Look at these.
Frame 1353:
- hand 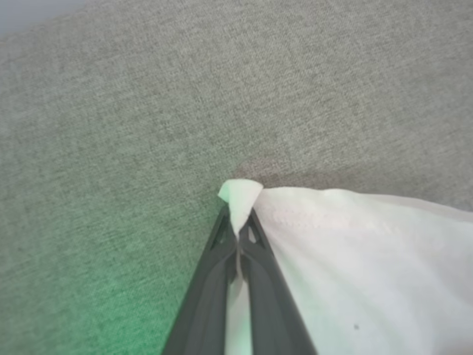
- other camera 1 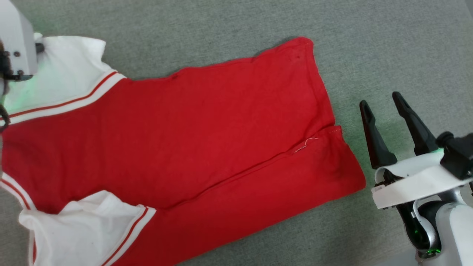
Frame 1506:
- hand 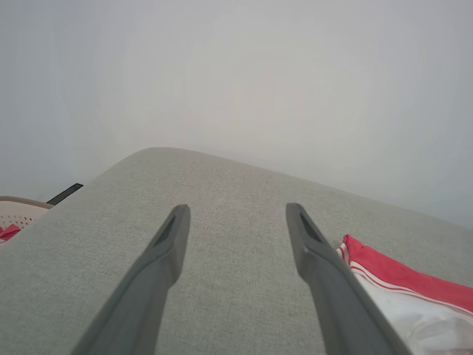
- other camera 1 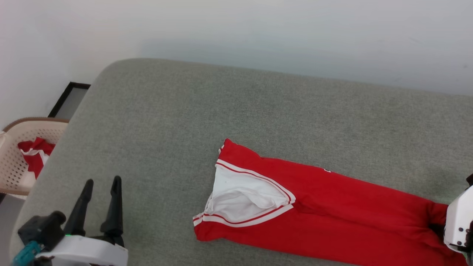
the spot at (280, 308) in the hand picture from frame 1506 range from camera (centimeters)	23.9
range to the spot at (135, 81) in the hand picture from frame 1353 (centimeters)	12.0
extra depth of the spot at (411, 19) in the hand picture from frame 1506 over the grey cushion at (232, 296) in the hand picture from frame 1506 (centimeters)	20.1
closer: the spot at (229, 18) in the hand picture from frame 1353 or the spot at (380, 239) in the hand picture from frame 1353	spot at (380, 239) in the hand picture from frame 1353
